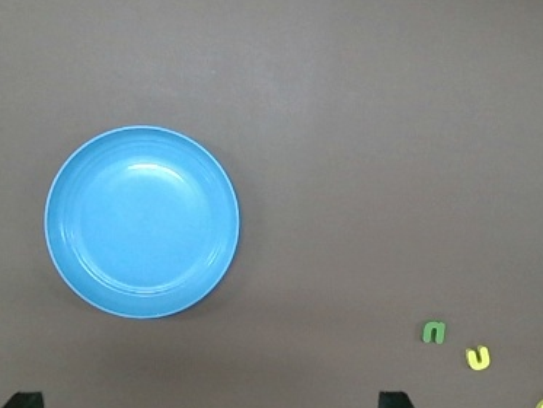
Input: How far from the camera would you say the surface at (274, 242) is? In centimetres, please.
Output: 61.2 centimetres
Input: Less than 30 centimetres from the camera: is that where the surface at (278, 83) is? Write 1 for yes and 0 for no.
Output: 0
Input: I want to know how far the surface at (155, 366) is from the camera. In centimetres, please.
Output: 60.9 centimetres
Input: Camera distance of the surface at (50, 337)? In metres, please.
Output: 0.596 metres
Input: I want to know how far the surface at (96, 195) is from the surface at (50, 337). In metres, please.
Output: 0.161 metres
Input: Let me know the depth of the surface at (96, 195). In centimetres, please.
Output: 58.5 centimetres
